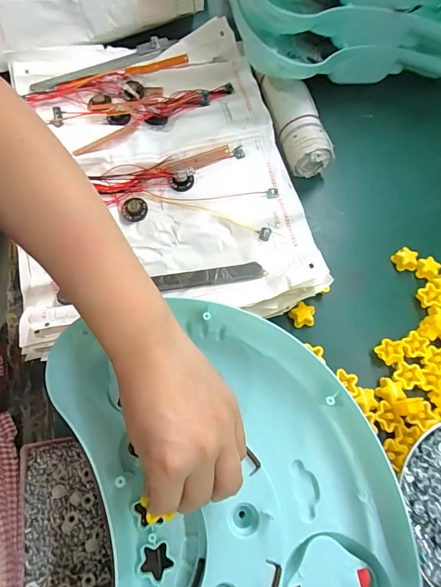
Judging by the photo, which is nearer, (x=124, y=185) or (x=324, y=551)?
(x=324, y=551)

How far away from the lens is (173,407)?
8.86 inches

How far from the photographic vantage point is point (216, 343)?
1.022 feet

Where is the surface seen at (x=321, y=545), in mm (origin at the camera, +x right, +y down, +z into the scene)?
(74, 183, 272)

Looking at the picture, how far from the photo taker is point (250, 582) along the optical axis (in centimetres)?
25.8

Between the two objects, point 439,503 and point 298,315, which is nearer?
point 439,503

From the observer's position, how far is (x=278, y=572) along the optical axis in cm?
26.1

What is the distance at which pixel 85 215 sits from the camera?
0.238 metres

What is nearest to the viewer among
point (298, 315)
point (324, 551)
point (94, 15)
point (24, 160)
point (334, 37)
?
point (24, 160)

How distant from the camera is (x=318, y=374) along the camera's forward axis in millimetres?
290

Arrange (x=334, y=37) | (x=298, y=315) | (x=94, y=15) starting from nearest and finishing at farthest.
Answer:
(x=298, y=315) → (x=334, y=37) → (x=94, y=15)

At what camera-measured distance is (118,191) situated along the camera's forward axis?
405 mm

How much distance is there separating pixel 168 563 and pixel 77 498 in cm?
8.9

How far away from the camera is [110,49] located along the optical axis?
1.648 ft

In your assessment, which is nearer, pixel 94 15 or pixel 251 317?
pixel 251 317

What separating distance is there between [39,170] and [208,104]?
283mm

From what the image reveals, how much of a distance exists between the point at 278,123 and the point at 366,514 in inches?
16.00

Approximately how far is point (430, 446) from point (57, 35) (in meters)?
0.626

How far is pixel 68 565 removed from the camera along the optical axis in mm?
291

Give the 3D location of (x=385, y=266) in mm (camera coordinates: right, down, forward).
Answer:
(186, -30, 424)

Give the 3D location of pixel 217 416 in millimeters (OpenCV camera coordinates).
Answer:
(-2, 76, 231)

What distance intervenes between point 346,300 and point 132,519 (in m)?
0.291

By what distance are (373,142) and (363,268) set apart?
17.6cm
